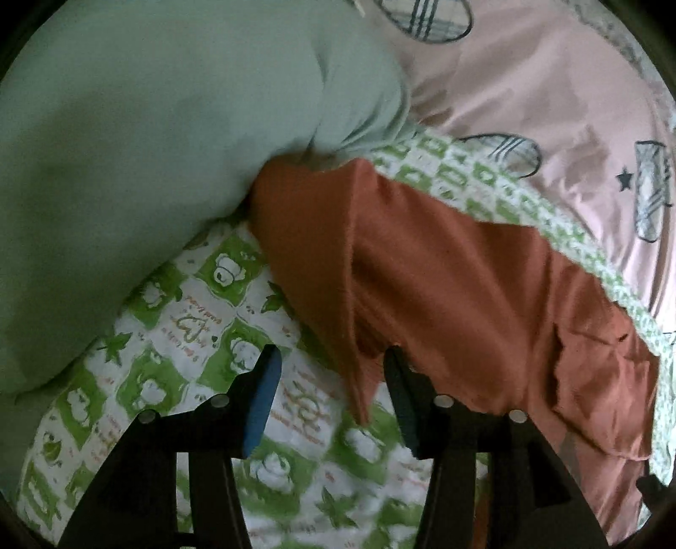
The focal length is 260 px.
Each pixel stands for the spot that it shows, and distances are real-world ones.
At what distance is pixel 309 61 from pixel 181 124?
4.54 inches

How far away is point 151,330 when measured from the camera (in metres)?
0.121

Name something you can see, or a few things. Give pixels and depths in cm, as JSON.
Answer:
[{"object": "sage-green pillow", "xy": [148, 139], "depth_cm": 8.4}, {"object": "green-and-white patterned blanket", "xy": [177, 320], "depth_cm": 12.8}, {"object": "rust-orange knit garment", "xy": [456, 278], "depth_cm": 17.3}]

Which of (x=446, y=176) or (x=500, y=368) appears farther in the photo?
(x=446, y=176)

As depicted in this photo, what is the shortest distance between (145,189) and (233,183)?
0.060 metres

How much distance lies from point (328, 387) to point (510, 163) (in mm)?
405

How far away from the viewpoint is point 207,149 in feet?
0.378

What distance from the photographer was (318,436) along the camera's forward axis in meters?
0.113

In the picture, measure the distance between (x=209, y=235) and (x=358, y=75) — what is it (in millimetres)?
206

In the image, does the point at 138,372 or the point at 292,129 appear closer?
the point at 138,372

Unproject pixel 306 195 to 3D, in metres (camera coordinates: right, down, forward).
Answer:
(-0.014, -0.047, 0.135)

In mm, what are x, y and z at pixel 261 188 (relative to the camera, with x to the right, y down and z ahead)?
(-47, -62, 159)

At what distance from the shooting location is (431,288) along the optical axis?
15.7 cm

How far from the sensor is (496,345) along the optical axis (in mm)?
146

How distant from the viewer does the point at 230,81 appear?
102 millimetres

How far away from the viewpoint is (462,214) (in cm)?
22.0

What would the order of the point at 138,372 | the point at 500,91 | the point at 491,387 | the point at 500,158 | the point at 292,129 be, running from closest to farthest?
the point at 138,372 < the point at 491,387 < the point at 292,129 < the point at 500,91 < the point at 500,158

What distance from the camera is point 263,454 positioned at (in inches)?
4.02
